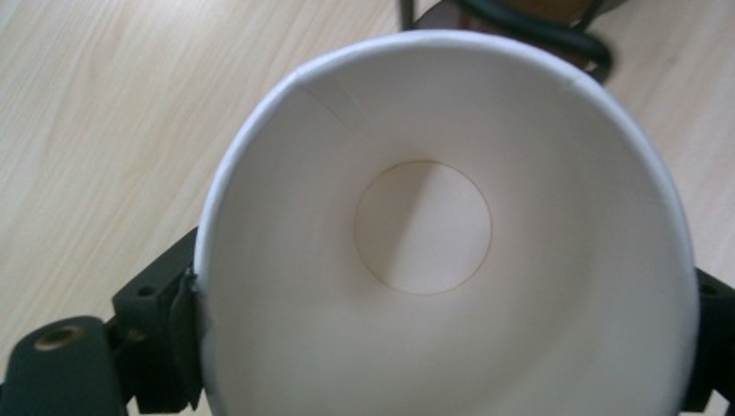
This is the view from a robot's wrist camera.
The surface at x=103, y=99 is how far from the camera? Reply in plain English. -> From the viewpoint of this photo, the surface at x=103, y=99 is 25.8 centimeters away.
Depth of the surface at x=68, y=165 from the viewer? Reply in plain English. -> Along the camera's viewing axis, the surface at x=68, y=165 is 25.8 centimeters out.
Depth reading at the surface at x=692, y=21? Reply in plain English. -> The surface at x=692, y=21 appears at a camera distance of 21.2 centimeters.
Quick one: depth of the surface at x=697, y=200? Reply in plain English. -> The range from the camera to the surface at x=697, y=200 is 20.4 centimeters.
